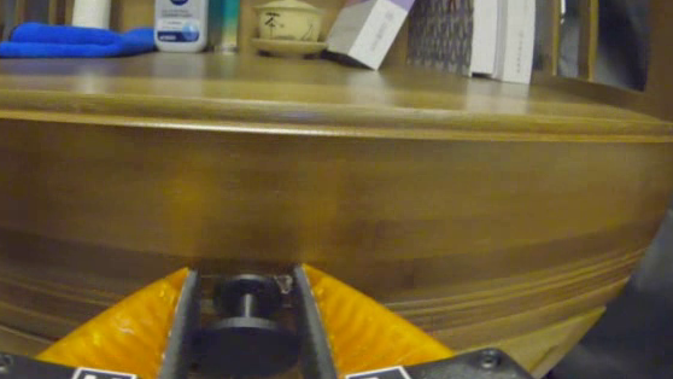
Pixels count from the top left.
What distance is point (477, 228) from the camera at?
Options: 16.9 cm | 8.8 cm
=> 16.9 cm
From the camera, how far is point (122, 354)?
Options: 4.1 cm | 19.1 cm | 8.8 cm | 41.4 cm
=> 8.8 cm
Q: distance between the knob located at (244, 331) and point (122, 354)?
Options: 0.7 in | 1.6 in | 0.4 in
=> 1.6 in
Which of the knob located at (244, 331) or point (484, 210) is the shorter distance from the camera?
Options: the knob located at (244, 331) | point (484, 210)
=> the knob located at (244, 331)
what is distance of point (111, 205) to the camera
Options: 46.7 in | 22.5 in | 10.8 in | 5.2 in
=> 5.2 in
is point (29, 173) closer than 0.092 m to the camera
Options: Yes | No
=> No
